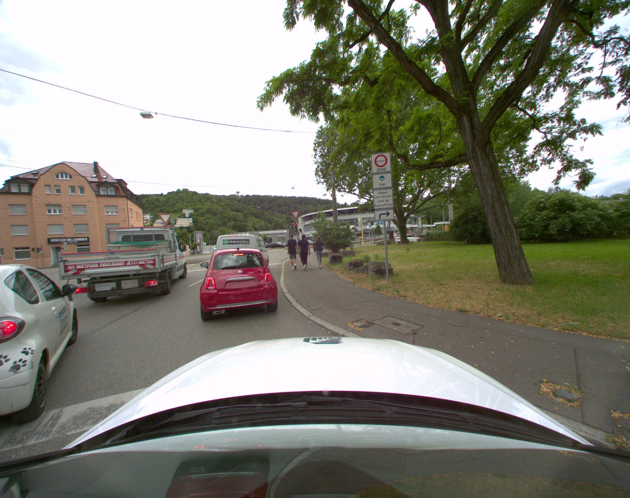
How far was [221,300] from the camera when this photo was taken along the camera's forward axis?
4709 millimetres

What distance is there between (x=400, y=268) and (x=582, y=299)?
221 inches

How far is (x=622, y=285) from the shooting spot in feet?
16.3

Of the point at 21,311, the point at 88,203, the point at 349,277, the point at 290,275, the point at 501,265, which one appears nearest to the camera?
the point at 21,311

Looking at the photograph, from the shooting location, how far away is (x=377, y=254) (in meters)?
16.2

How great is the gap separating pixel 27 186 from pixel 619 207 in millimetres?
71705

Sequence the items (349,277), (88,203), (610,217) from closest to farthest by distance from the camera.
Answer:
(349,277)
(610,217)
(88,203)

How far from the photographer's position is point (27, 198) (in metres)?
37.2

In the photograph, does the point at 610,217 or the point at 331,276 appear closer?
the point at 331,276

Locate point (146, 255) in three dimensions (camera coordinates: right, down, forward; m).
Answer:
(-6.01, 0.27, 8.21)

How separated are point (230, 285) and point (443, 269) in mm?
6948

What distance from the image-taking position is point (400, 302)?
5352mm

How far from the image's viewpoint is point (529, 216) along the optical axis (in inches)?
740

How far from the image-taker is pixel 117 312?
605 centimetres

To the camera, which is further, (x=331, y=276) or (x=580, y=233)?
(x=580, y=233)

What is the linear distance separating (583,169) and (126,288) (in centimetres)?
1457

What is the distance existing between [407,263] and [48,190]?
56.1 metres

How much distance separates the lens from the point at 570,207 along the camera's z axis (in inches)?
658

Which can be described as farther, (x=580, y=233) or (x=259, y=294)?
(x=580, y=233)

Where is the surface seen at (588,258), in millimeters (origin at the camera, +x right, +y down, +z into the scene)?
(9639, 378, 8452)

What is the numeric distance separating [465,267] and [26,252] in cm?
5913

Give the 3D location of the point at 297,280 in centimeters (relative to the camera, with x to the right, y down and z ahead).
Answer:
(-84, 124, 912)

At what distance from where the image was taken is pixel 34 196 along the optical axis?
37.4 metres
